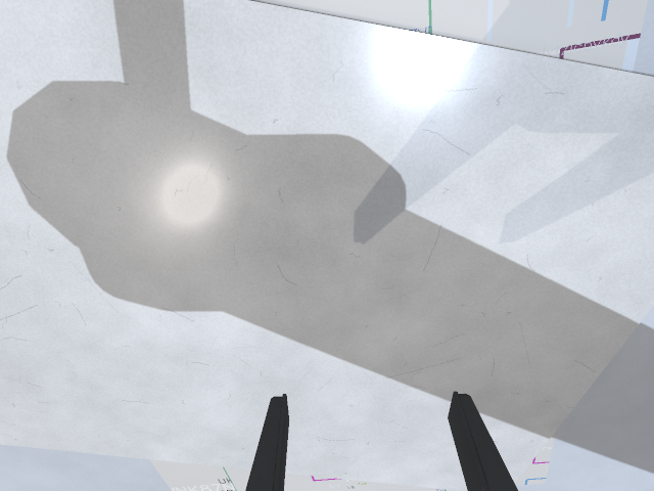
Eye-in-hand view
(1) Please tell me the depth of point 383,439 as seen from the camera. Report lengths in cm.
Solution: 21.1
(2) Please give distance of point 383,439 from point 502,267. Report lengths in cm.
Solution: 11.2
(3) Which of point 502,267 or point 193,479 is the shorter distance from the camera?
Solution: point 502,267
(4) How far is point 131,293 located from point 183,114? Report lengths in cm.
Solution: 7.5
